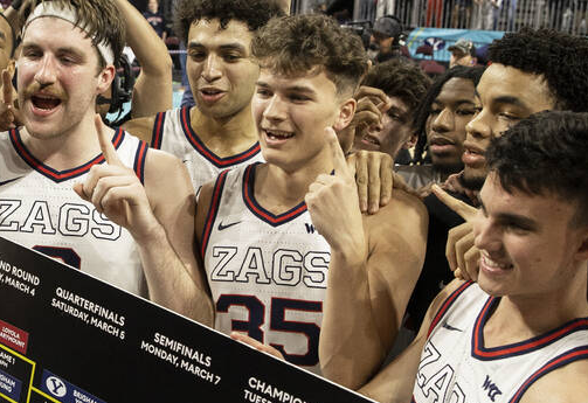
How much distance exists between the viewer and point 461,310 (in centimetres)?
240

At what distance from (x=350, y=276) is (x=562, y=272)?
22.3 inches

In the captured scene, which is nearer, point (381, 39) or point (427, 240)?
point (427, 240)

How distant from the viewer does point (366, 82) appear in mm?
4655

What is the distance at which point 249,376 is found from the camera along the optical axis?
1.83m

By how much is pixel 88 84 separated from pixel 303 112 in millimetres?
675

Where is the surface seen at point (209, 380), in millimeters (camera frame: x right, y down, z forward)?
(-157, 335, 1884)

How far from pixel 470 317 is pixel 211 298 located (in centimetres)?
93

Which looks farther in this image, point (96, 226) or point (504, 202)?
point (96, 226)

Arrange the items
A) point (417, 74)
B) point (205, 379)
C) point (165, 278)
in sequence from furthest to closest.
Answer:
point (417, 74) > point (165, 278) > point (205, 379)

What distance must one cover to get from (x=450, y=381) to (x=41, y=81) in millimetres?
1513

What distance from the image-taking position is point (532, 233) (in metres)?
2.12

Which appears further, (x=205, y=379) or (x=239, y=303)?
(x=239, y=303)

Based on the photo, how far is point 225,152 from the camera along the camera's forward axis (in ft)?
12.8

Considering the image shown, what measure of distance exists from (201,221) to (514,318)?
47.5 inches

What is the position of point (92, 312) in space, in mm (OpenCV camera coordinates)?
(-417, 229, 2072)

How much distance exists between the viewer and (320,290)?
9.69 ft

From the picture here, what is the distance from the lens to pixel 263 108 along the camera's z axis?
2.93 m

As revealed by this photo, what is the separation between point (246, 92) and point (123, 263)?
1.12m

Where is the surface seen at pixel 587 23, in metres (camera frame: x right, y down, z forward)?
(4.83, -2.91, 17.92)

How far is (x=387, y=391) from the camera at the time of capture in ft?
8.27

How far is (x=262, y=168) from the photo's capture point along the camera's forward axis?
312cm

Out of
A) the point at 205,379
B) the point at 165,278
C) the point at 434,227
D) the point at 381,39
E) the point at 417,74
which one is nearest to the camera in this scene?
the point at 205,379
